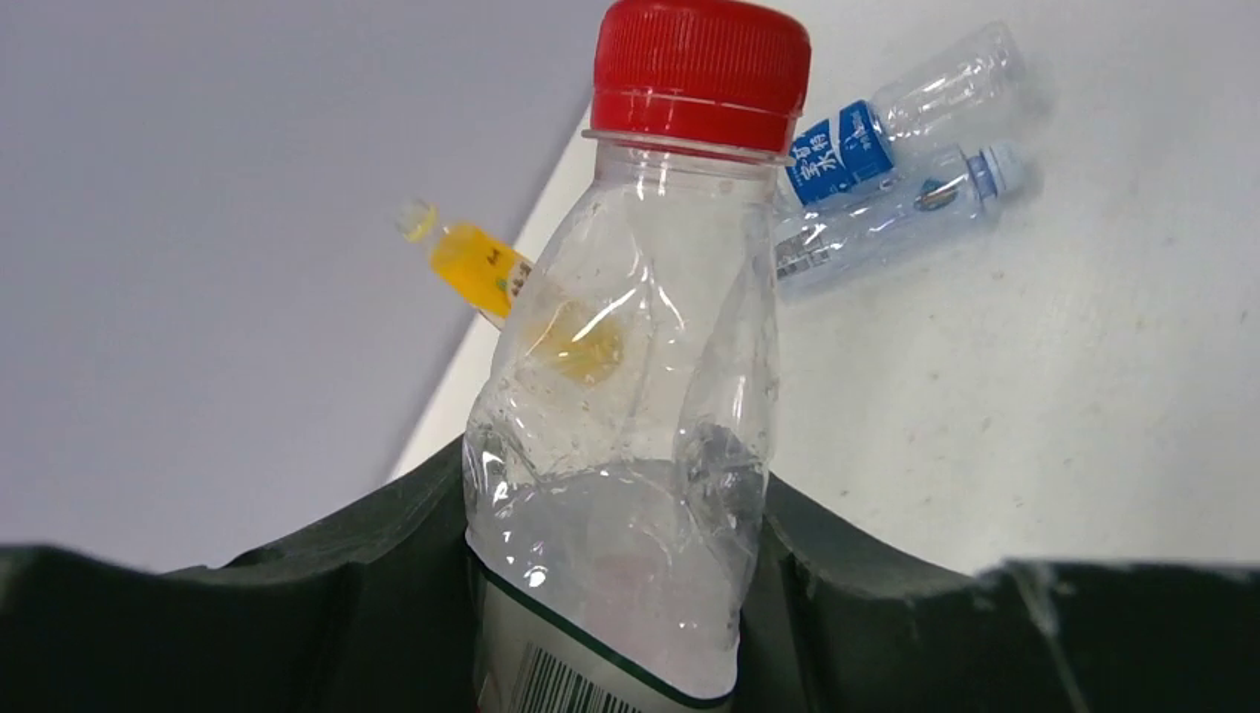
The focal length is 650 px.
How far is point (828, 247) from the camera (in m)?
0.49
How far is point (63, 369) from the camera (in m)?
0.50
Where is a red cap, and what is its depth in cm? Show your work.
Location: (702, 60)
Edge pixels: (596, 57), (806, 83)
Size in pixels = sqrt((806 - 596)^2 + (83 - 57)^2) = 212 px
Real size: about 3.0 cm
Depth = focal length * real size / size in pixels = 650 * 3.0 / 212 = 9.2 cm
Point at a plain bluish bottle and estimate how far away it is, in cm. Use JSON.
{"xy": [951, 95], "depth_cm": 43.1}
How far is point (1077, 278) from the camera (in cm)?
38.6
